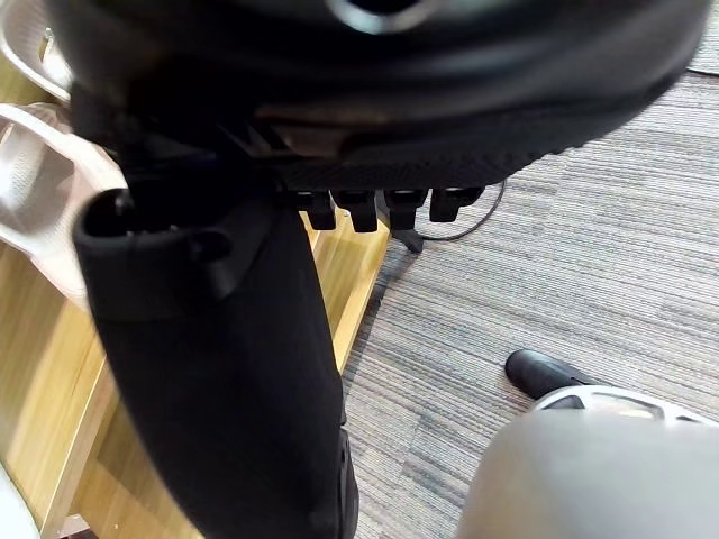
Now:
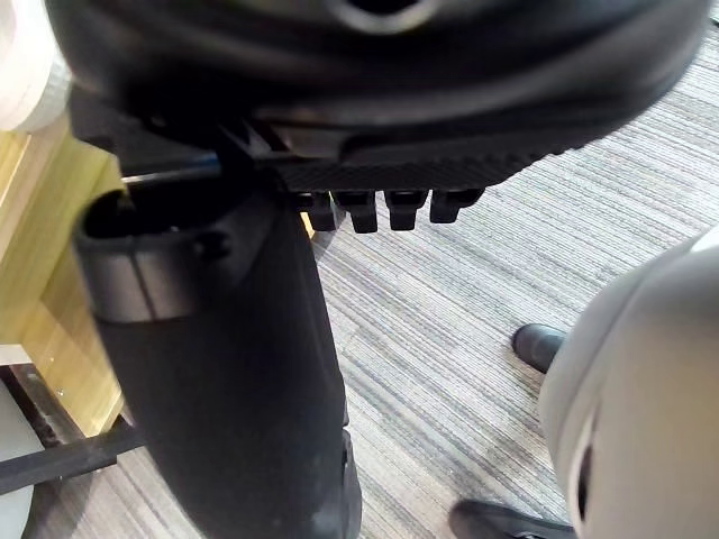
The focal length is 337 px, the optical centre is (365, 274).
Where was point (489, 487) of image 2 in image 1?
out of view
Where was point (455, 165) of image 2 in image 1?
on the gripper
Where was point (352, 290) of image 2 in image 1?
[406, 379]
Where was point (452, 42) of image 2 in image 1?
on the gripper
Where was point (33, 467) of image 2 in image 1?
out of view
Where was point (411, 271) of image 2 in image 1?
[464, 348]
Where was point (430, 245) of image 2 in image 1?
[477, 318]
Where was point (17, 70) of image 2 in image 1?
hidden
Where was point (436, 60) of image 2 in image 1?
on the gripper
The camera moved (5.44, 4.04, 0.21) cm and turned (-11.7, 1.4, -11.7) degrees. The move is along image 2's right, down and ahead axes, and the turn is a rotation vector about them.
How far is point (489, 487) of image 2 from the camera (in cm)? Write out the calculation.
In image 1: out of view, so can't triangulate
Depth by eye: about 49.3 cm
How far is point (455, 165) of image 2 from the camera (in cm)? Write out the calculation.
In image 1: it moves with the camera, so can't triangulate
Depth by eye: about 5.5 cm
